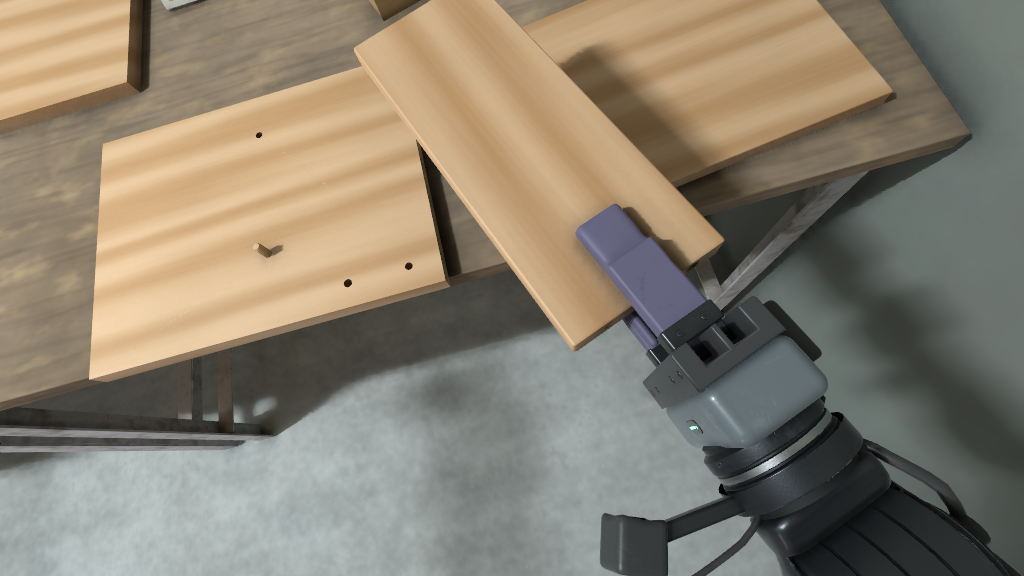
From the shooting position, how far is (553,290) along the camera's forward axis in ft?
0.885

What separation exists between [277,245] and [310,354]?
2.882ft

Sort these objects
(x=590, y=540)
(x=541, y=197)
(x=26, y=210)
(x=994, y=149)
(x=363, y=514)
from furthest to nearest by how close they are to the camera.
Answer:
(x=363, y=514) > (x=590, y=540) > (x=26, y=210) > (x=994, y=149) > (x=541, y=197)

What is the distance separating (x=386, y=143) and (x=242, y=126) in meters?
0.166

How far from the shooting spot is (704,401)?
0.208 meters

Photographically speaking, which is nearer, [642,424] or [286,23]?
[286,23]

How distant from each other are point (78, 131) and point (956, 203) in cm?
95.6

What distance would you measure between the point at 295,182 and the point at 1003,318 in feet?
2.292

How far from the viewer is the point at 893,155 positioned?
1.405 ft

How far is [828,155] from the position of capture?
1.423 feet

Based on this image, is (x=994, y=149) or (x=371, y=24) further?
(x=371, y=24)

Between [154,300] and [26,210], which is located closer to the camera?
[154,300]

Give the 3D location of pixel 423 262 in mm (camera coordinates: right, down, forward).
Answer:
(-80, -23, 432)

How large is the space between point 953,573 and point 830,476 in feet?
0.171

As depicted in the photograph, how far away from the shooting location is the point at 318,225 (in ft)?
1.502

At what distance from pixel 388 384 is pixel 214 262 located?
2.585 feet

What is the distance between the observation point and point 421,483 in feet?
3.665

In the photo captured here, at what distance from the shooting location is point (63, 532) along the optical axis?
3.898ft

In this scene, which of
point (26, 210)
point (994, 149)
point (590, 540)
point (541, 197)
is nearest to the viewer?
point (541, 197)

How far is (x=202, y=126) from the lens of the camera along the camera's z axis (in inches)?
20.29

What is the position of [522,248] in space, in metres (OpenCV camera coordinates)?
(0.006, -0.023, 0.280)

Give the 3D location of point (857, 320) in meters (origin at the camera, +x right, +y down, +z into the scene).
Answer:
(0.484, 0.045, 0.671)

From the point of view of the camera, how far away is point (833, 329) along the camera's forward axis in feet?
2.401
